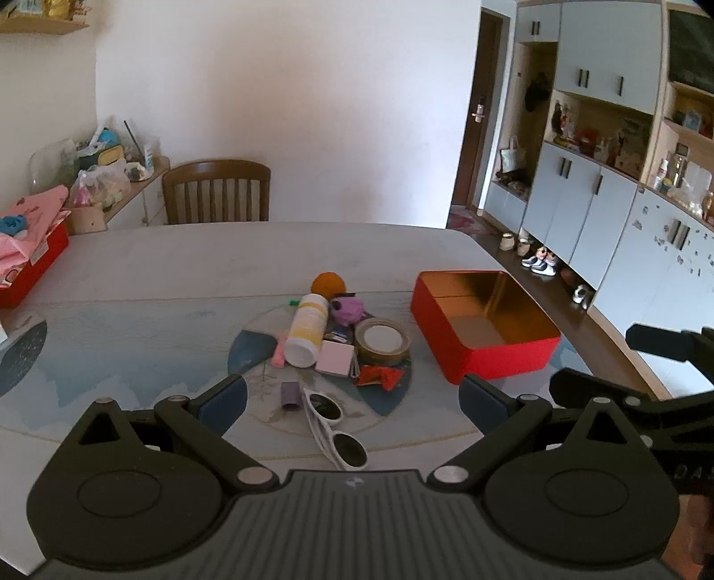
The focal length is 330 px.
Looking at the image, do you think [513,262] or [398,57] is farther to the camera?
[513,262]

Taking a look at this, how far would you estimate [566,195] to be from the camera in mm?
2009

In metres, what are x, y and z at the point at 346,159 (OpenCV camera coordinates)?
(-0.028, -0.574, 1.315)

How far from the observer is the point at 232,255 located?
0.631 meters

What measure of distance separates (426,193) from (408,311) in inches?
43.01

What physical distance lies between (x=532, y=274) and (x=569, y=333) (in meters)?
0.687

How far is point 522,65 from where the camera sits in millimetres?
2254

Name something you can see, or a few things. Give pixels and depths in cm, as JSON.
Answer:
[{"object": "orange ball", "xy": [328, 283], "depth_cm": 49.4}, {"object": "wooden chair", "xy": [217, 192], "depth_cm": 123.6}, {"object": "purple toy", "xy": [348, 310], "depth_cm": 45.8}, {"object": "open red tin box", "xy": [484, 326], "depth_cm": 54.3}, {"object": "pink case", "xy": [335, 359], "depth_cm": 41.4}, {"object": "white bottle", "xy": [306, 330], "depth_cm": 41.1}]

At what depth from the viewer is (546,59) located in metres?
2.076

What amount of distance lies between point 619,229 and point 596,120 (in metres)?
1.012

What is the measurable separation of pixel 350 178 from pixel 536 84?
245.7 cm

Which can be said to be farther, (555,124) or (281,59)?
(555,124)

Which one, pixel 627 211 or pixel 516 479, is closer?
pixel 516 479

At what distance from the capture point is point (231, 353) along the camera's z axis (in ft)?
1.383

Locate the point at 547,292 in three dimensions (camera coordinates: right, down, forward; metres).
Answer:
(1.385, -0.036, 2.109)

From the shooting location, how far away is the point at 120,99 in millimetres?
931

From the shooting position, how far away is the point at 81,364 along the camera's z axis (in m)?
0.355

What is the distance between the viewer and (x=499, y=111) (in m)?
2.543
